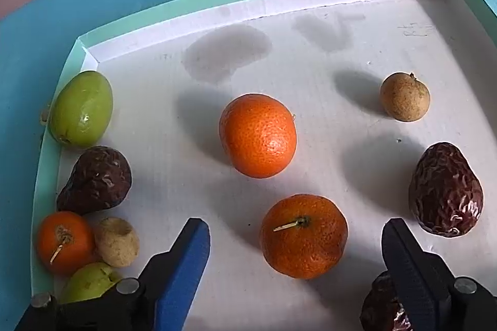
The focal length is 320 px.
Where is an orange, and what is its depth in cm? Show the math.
Pixel: (304, 228)
Opposite edges: (260, 236), (347, 236)
Size in pixels = 347 - 260 = 87 px
True size: about 3.5 cm
Distance = focal length * true size / size in pixels = 320 * 3.5 / 87 = 12.9 cm
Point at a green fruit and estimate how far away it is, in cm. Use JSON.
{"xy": [81, 112], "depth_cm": 15.3}
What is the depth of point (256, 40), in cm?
20.2
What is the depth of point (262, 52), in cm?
19.7
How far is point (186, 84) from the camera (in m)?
0.190
